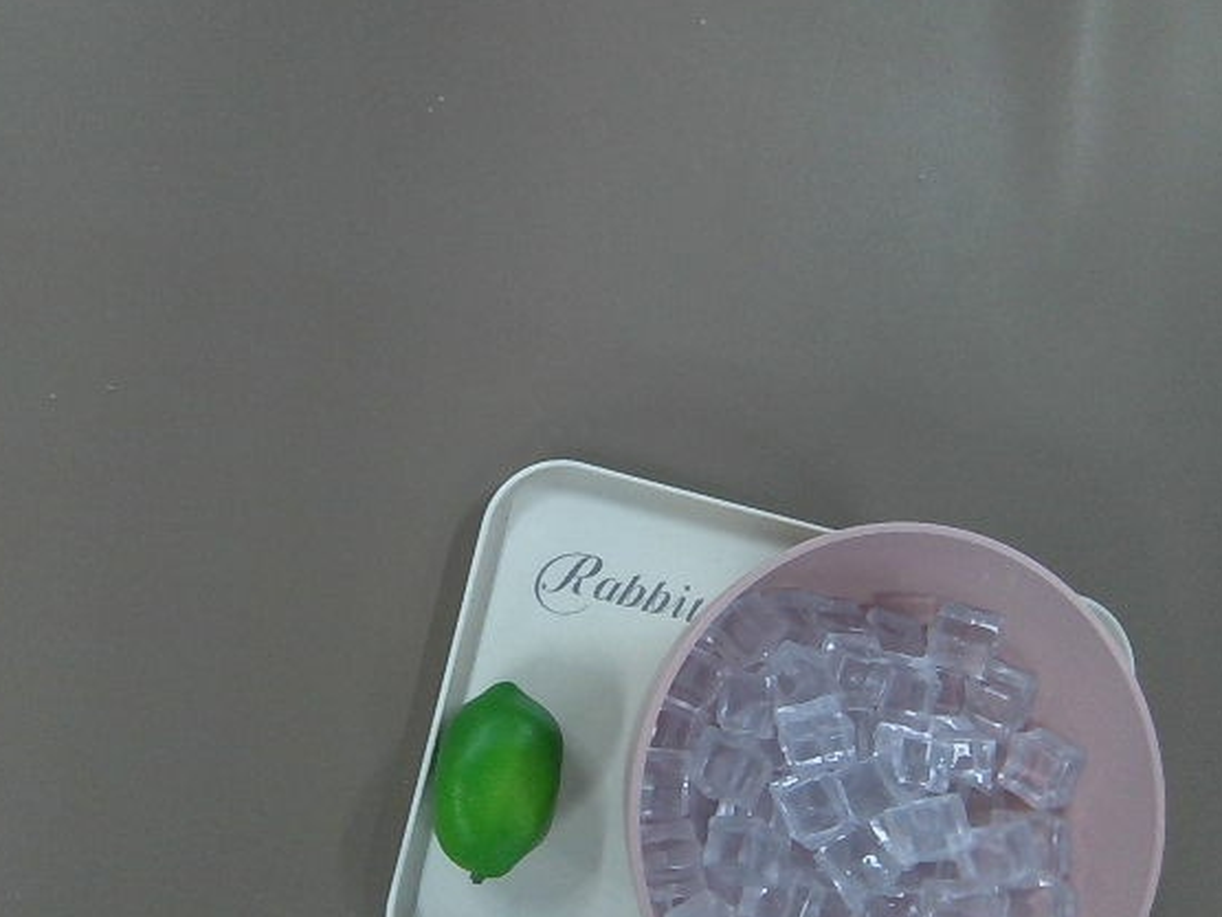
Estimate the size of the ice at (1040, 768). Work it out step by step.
True size ≈ 2.8 cm
Edges: (1024, 802), (1056, 737)
Size in pixels = sqrt((1056 - 1024)^2 + (802 - 737)^2) = 72 px
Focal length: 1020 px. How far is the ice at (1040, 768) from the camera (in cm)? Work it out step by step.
Distance = focal length * true size / size in pixels = 1020 * 2.8 / 72 = 39.7 cm
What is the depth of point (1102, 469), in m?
0.481
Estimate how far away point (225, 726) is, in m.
0.405
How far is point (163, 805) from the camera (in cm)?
39.9
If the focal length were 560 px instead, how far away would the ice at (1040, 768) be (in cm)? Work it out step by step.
Distance = focal length * true size / size in pixels = 560 * 2.8 / 72 = 21.8 cm
